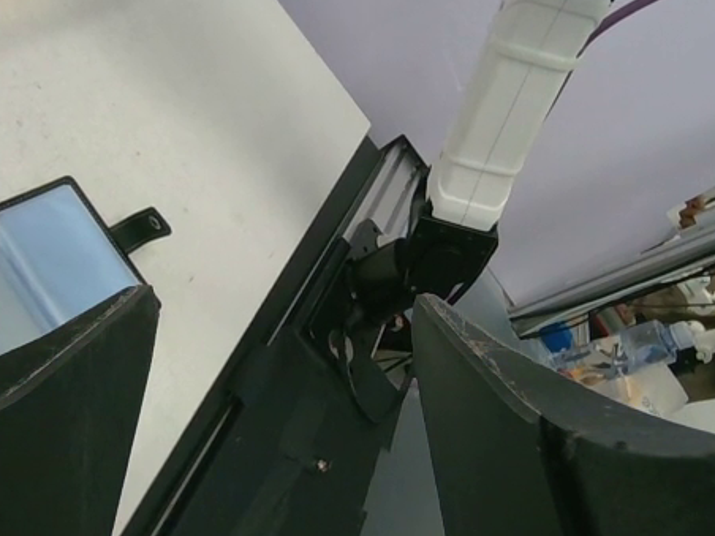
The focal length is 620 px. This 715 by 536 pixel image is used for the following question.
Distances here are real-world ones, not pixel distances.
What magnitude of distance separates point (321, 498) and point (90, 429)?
1.208ft

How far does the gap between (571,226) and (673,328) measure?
18.0 centimetres

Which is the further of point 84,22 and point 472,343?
point 84,22

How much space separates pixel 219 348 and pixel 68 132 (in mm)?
178

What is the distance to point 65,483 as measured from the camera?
9.5 cm

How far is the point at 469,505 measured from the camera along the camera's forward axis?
10.2 cm

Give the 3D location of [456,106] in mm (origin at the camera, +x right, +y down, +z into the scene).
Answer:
(122, -200, 774)

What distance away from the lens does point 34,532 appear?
8.4 centimetres

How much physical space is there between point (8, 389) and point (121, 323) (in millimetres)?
38

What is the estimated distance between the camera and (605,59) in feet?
2.325

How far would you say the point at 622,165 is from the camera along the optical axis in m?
0.771

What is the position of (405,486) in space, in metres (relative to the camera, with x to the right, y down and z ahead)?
(0.039, 0.182, 0.535)

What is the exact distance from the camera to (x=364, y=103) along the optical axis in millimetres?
797

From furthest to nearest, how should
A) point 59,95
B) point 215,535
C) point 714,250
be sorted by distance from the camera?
point 714,250, point 59,95, point 215,535

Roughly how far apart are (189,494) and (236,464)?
42 millimetres

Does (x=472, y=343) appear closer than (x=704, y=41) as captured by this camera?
Yes

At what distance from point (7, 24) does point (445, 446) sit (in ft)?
1.367

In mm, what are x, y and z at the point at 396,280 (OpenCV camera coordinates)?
(32, 10, 543)

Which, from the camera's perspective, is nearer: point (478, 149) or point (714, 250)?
point (478, 149)

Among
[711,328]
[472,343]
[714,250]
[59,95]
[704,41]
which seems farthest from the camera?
[711,328]

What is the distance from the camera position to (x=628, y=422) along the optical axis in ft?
0.254

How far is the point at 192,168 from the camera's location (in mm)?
480

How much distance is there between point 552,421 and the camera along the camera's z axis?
0.255ft
